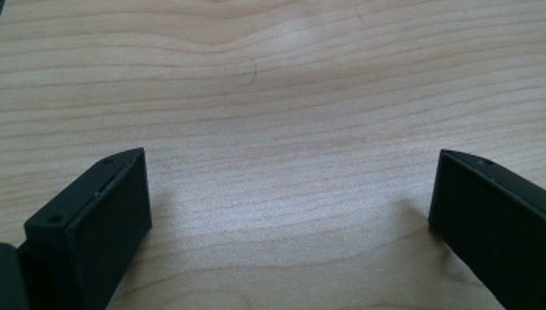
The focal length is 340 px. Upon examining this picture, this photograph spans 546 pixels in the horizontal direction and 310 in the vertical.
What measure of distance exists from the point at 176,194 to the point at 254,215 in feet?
0.083

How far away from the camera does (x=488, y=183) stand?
0.239 feet

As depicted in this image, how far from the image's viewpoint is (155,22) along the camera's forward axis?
138 mm

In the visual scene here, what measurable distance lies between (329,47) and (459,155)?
2.76 inches

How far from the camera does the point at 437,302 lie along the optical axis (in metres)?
0.094

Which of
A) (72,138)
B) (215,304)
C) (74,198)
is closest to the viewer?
(74,198)

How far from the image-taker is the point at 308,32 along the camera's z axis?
138 mm

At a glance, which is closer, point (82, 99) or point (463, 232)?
point (463, 232)

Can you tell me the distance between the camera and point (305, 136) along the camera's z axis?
116 millimetres

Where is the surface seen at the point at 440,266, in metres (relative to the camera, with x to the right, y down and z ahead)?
(0.047, 0.032, 0.098)

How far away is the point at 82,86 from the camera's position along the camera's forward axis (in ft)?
0.404

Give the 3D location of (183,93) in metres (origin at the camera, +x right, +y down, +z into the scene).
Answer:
(-0.033, -0.023, 0.123)

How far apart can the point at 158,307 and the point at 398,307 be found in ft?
0.212

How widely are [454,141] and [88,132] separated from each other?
125mm

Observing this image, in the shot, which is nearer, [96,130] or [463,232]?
[463,232]

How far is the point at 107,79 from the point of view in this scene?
0.125 m

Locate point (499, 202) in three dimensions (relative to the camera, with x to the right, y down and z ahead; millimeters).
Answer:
(46, 10, 70)

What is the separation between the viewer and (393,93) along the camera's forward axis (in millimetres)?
125

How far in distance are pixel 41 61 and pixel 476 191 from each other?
15.1cm

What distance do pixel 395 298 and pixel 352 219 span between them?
2.4 centimetres

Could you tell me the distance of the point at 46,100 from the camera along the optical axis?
0.120 m

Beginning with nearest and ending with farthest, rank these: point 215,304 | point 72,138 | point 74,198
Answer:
point 74,198, point 215,304, point 72,138

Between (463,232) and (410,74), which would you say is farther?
(410,74)
